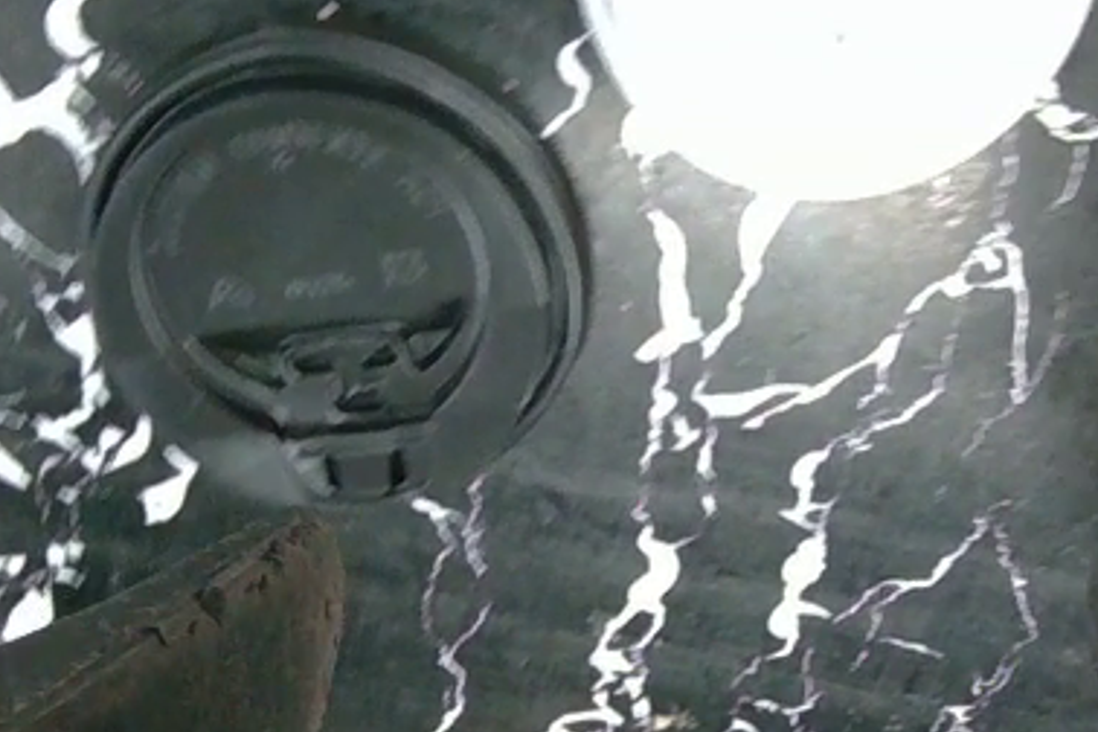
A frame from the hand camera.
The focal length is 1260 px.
<question>Placing a thin print of this photo face down on a lightbox and looking down through the paper, which side would the black lid appear on: left or right?</question>
<answer>right</answer>
<question>Splitting the photo down the middle, which half would be wrong to throw away if the black lid is needed, right or left?</question>
<answer>left</answer>
